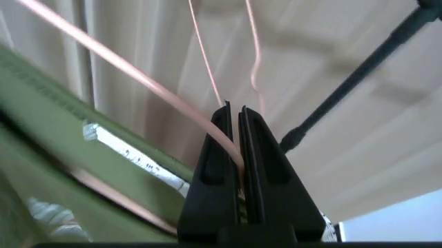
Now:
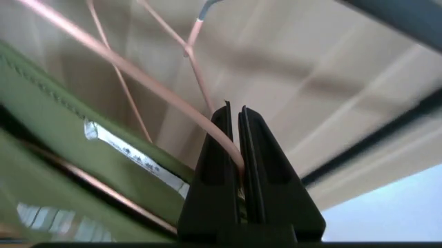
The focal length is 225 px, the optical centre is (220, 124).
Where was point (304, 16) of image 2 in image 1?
out of view
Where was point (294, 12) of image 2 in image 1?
out of view
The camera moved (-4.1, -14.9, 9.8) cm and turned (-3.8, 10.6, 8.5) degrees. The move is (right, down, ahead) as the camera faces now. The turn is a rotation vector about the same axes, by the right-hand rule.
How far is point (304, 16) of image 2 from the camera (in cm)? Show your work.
In image 1: out of view, so can't triangulate
Depth by eye ≈ 40.7 cm
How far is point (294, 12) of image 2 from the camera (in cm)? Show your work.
In image 1: out of view, so can't triangulate
Depth by eye ≈ 40.2 cm
